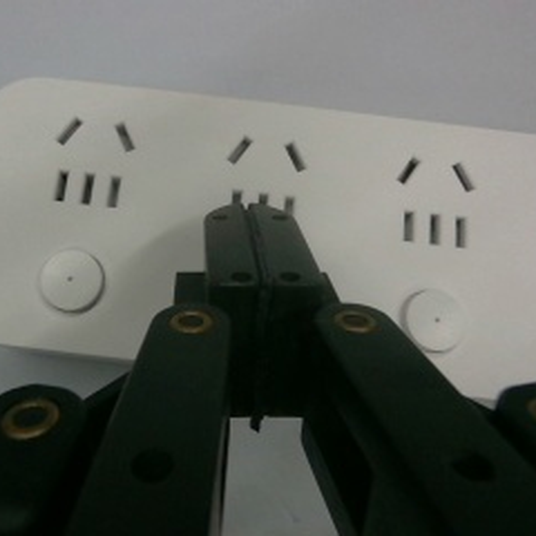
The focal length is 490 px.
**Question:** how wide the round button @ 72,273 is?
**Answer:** 1.4 cm

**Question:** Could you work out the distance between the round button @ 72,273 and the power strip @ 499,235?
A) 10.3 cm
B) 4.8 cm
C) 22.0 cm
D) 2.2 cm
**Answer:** A)

